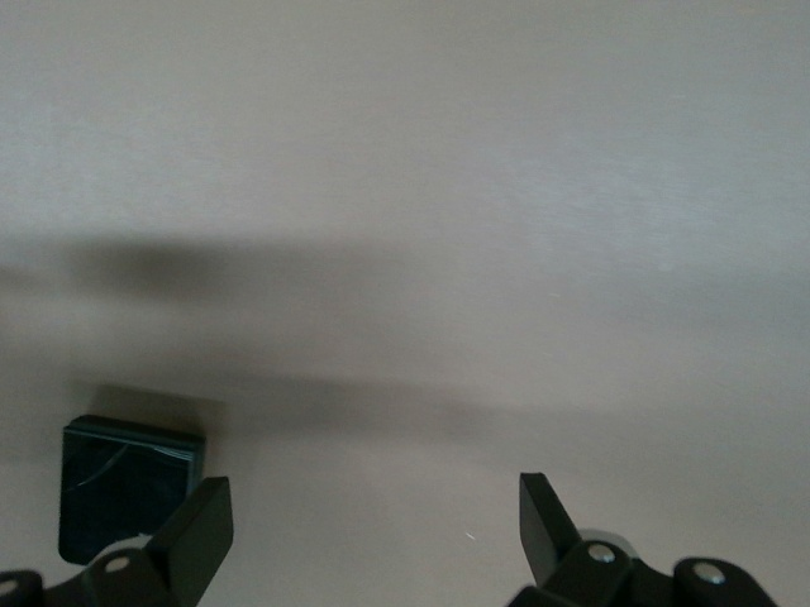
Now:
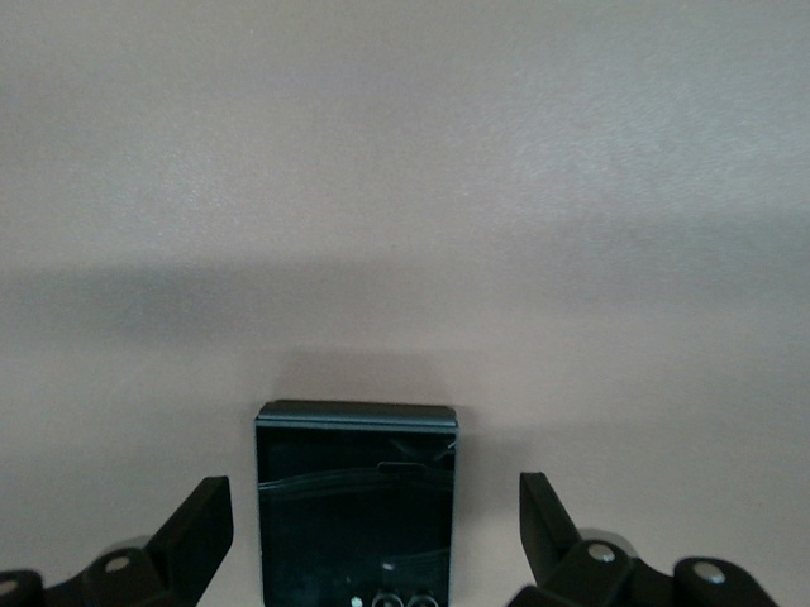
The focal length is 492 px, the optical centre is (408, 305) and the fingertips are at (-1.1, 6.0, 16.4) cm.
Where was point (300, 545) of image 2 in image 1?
[87, 515]
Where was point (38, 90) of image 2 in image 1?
out of view
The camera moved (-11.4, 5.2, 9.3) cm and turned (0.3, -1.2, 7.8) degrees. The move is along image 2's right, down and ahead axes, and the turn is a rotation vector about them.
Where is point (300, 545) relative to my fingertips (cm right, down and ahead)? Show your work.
In image 1: (87, 515)
Lens distortion: small
Corrected for the turn = (87, 515) rotated by (-0.3, 1.2, -7.8) degrees = (132, 556)
Disparity in x = 132 - 300 = -168 px
Pixels from centre = 132 - 408 = -276 px
Depth = (focal length · move right - pixels from centre · move ahead) / disparity = (492 · (-11.4) - (-276) · 9.3) / (-168) = (-5608.8 - (-2566.8)) / (-168) = -3042 / (-168) = 18.1 cm
Right of the camera = (x - centre x) · depth / focal length = (300 - 408) · 18.1 / 492 = -4.0 cm
Down from the camera = (y - centre y) · depth / focal length = (545 - 305) · 18.1 / 492 = 8.8 cm
From the fingertips = (right, down, depth) - fingertips = (-4.0, 8.8, 18.1) - (-1.1, 6.0, 16.4) = (-2.9, 2.8, 1.7) cm
Is that point where the fingertips would close? no
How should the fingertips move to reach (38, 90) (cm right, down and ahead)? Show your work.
In image 1: out of view, so can't triangulate
Depth ≈ 16.8 cm
Right of the camera ≈ -12.8 cm
Down from the camera ≈ -7.5 cm
From the fingertips = (right, down, depth) - fingertips = (-12.8, -7.5, 16.8) - (-1.1, 6.0, 16.4) = (-11.7, -13.5, 0.4) cm
Is that point where the fingertips would close? no
